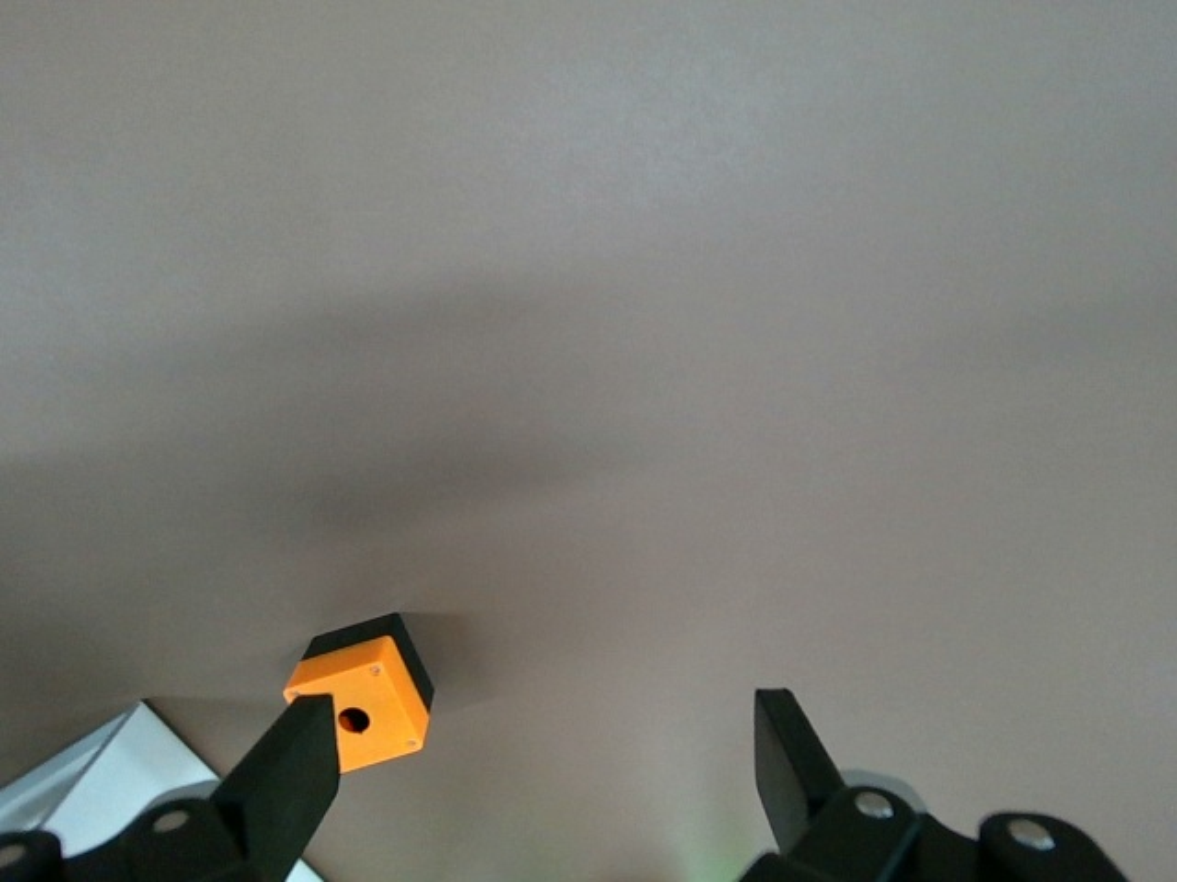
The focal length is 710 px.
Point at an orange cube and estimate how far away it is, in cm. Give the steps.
Location: (363, 691)
Edge pixels: (338, 630), (382, 761)
Span in pixels = sqrt((382 - 338)^2 + (761 - 630)^2) = 138 px
Physical span: about 9.9 cm
Distance = focal length * physical span / span in pixels = 710 * 9.9 / 138 = 50.9 cm
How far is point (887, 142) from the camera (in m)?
0.45
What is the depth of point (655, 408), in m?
0.50
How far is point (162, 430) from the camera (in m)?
0.48
